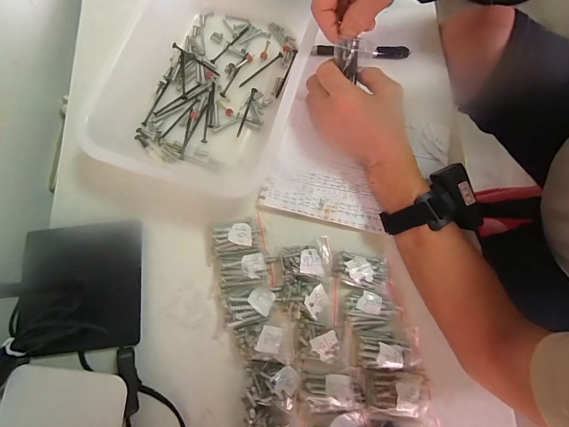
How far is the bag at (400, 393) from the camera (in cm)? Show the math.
Edge pixels: (364, 393), (429, 393)
Physical size: about 6.4 cm
Size in the image = 429 - 364 = 65 px
Focal length: about 310 px
Depth = focal length * physical size / size in the image = 310 * 6.4 / 65 = 30.5 cm
